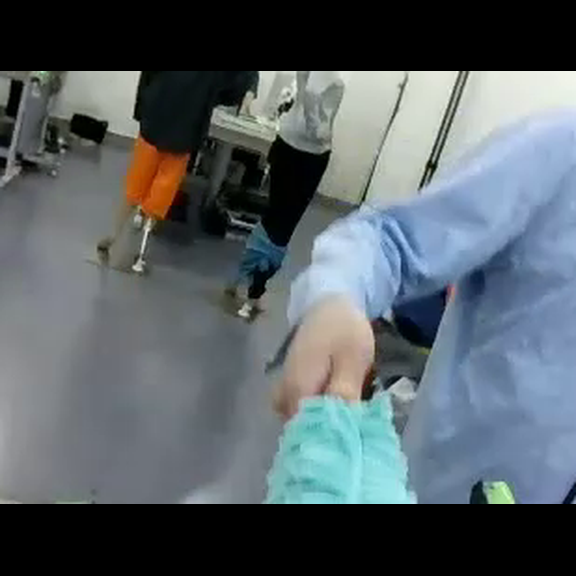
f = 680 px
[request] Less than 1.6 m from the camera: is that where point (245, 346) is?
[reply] no
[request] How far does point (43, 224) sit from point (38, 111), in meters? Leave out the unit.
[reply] 1.39
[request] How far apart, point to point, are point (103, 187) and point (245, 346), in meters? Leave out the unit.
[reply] 2.52
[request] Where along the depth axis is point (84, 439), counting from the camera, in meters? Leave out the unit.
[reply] 2.35
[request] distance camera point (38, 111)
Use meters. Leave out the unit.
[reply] 5.03
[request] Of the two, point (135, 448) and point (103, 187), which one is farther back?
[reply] point (103, 187)
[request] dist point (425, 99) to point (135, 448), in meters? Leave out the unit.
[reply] 3.15
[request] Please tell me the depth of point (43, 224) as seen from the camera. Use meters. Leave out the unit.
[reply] 4.17
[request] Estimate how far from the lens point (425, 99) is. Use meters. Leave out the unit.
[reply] 4.44
